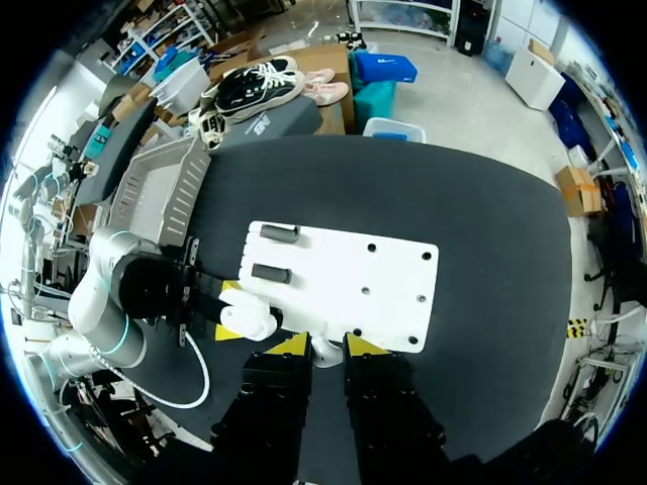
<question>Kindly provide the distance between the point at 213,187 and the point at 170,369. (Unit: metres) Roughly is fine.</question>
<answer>0.42 m</answer>
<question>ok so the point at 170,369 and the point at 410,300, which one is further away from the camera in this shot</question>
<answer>the point at 170,369</answer>
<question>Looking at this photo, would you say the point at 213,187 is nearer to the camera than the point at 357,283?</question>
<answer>no</answer>
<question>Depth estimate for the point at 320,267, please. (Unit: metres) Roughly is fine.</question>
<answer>0.31 m</answer>
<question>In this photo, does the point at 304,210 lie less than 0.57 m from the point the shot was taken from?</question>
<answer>yes</answer>
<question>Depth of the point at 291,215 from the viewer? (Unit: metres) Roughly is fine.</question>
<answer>0.34 m</answer>
